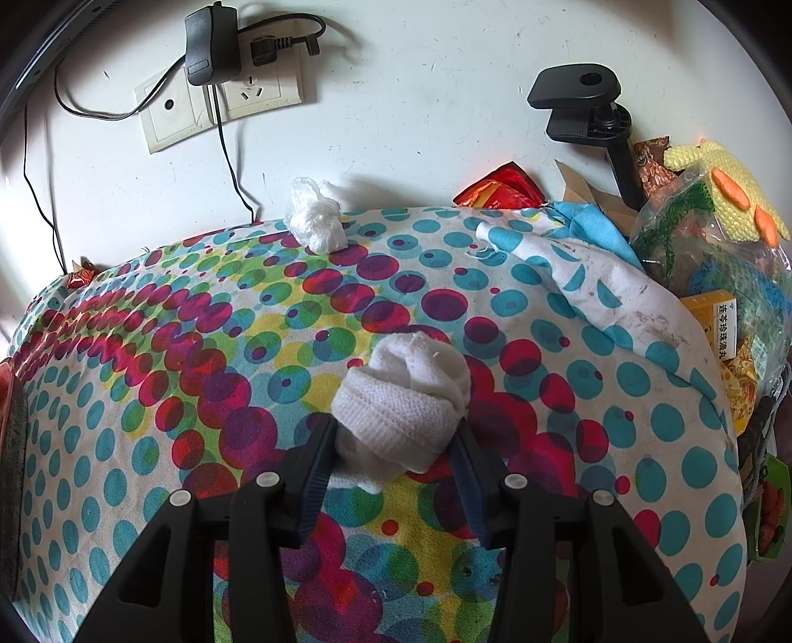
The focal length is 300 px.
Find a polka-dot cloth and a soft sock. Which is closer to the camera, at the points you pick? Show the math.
Polka-dot cloth: pixel (199, 358), depth ≈ 16.7 cm
Soft sock: pixel (400, 407), depth ≈ 9.9 cm
Depths: 9.9 < 16.7
Answer: soft sock
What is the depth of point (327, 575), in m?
0.091
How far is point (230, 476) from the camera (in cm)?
11.9
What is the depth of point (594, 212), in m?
0.206
